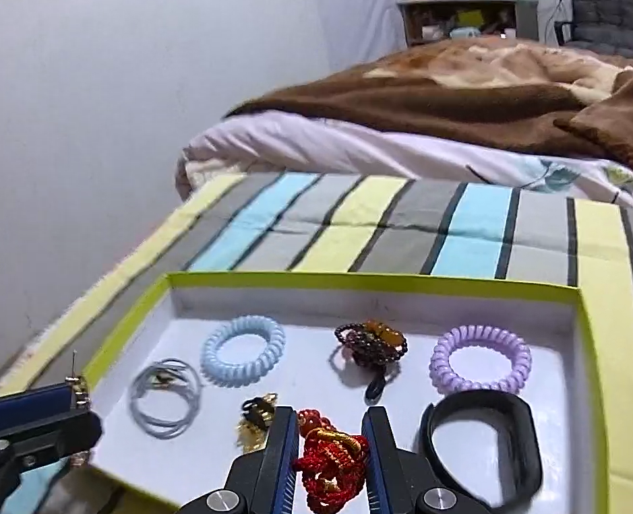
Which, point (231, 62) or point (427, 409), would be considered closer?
point (427, 409)

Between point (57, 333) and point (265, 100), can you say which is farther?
point (265, 100)

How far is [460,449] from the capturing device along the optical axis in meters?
0.169

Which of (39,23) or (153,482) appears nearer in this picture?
(153,482)

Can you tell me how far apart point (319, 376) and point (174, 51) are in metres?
1.414

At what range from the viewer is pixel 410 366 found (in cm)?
21.6

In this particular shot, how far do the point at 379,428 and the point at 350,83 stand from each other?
78.2 cm

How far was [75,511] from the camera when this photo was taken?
17.5cm

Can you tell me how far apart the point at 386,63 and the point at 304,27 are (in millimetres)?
948

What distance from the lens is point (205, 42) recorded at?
53.36 inches

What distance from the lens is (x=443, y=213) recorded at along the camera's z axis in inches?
13.00

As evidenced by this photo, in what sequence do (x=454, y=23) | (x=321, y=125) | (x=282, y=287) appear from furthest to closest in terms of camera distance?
(x=454, y=23), (x=321, y=125), (x=282, y=287)

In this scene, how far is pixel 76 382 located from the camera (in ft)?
0.566

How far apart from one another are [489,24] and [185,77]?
5.884 feet

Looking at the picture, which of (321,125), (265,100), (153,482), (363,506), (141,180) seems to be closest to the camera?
(363,506)

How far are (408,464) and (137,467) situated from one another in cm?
18.0

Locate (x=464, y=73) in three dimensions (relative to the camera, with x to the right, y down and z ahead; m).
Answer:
(0.325, -0.423, 0.830)

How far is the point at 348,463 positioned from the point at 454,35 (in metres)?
2.499

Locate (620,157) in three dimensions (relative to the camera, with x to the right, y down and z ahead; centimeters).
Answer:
(39.3, -14.7, 42.7)

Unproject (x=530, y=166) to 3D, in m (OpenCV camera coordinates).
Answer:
(0.262, -0.120, 0.460)

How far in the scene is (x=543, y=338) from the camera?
20.6 cm

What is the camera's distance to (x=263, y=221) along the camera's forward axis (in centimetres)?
39.2

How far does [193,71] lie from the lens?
1359mm
